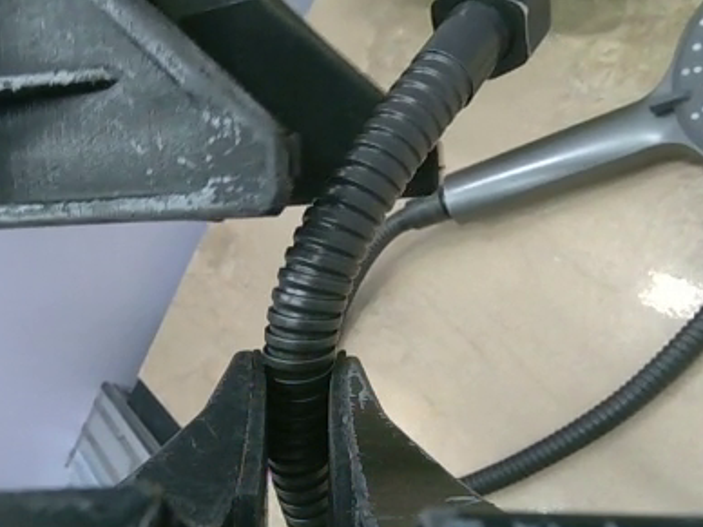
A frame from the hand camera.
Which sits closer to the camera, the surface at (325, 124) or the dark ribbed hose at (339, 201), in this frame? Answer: the dark ribbed hose at (339, 201)
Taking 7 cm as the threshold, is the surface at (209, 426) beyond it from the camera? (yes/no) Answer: yes
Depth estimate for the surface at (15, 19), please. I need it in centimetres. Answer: approx. 12.2 cm
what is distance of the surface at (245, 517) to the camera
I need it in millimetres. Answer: approx. 69 mm
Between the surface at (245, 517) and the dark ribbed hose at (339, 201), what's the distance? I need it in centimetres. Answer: approx. 7.1 cm
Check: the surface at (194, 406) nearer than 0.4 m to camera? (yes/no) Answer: no
